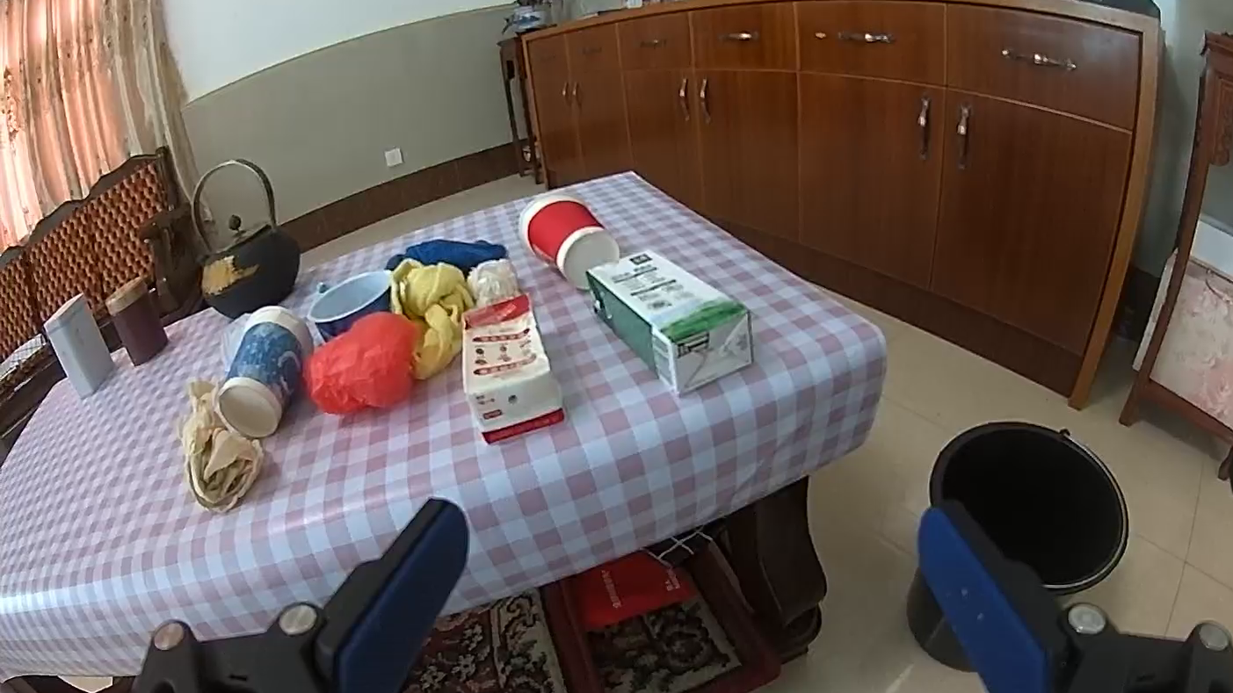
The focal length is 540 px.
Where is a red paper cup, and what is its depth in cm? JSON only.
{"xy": [559, 226], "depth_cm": 42.6}
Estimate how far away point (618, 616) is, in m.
0.54
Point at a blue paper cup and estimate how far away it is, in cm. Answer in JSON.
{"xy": [261, 384], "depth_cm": 29.1}
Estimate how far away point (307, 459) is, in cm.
28.5
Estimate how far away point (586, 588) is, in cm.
56.2
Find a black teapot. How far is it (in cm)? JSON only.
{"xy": [251, 273], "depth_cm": 46.7}
